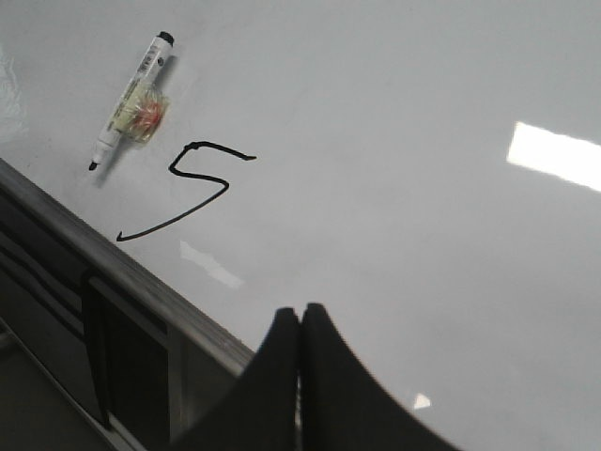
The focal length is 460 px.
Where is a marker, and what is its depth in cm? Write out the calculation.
Position in the image: (122, 117)
Edges: (94, 168), (169, 35)
Span in the image = sqrt((169 - 94)**2 + (168 - 35)**2) = 153 px
True span ~ 13.0 cm
Distance from the camera = focal length * true span / span in the image = 460 * 13.0 / 153 = 39.1 cm
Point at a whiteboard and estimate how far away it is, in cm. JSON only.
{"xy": [380, 207], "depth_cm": 29.6}
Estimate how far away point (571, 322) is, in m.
0.239
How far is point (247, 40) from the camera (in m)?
0.379
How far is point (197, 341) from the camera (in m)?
0.309
